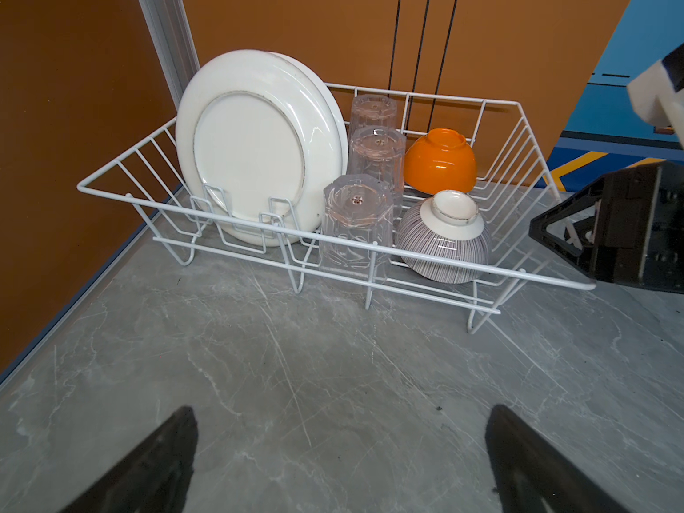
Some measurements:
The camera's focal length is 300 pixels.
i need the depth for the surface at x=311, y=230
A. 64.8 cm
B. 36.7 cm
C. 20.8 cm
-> B. 36.7 cm
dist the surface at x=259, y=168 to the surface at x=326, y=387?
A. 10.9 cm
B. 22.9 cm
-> B. 22.9 cm
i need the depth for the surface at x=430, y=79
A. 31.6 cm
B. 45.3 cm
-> B. 45.3 cm
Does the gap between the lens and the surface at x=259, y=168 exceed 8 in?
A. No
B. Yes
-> B. Yes
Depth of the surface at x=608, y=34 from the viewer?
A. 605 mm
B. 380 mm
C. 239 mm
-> B. 380 mm
